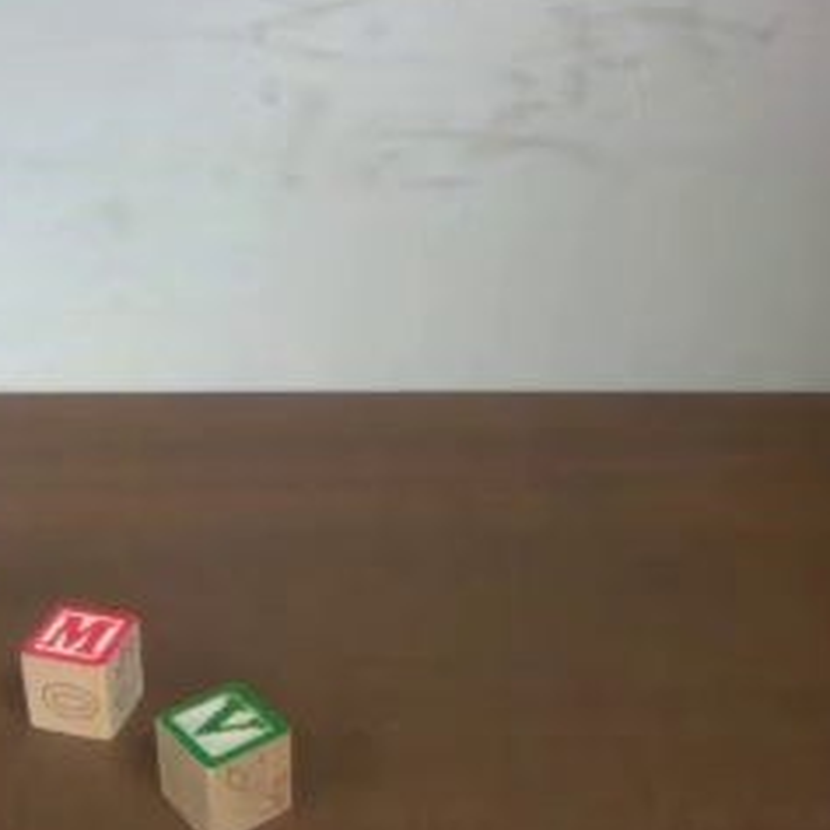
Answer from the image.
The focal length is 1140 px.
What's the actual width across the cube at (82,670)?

3.8 centimeters

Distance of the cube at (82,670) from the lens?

36.5 centimeters

